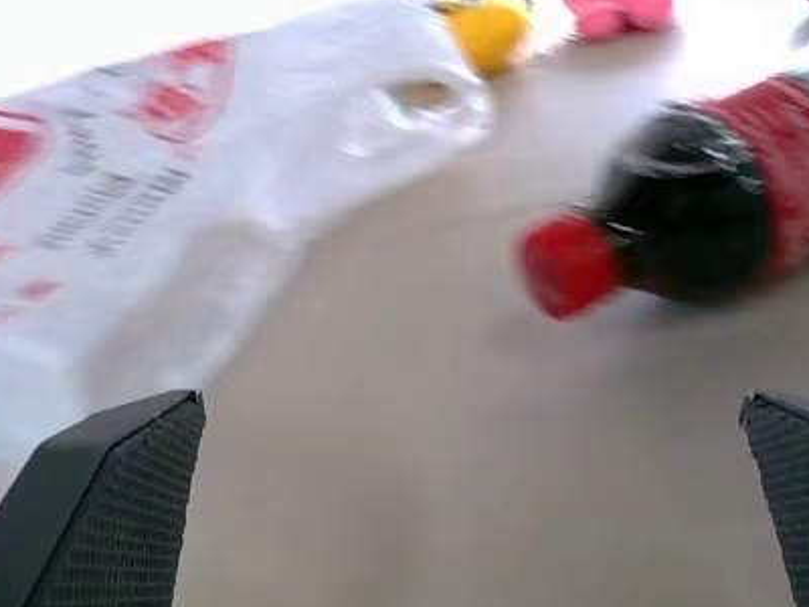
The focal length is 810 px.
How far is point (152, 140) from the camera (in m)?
0.340
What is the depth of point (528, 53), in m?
0.578
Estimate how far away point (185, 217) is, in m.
0.319
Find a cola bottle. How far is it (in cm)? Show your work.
Pixel: (727, 193)
Endpoints: (722, 98), (796, 267)
Size in the image = sqrt((796 - 722)^2 + (267 - 98)^2) = 184 px
True size ≈ 5.6 cm
Depth = focal length * true size / size in the image = 810 * 5.6 / 184 = 24.7 cm
